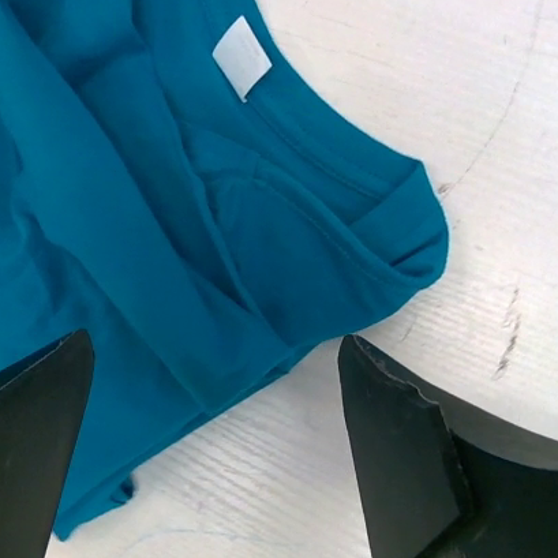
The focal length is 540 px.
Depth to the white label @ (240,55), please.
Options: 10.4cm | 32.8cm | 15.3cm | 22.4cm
22.4cm
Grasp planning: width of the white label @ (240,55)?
1.9cm.
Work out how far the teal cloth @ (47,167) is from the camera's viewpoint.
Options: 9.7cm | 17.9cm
17.9cm
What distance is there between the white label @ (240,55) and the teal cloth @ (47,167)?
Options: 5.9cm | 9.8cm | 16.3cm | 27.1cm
9.8cm
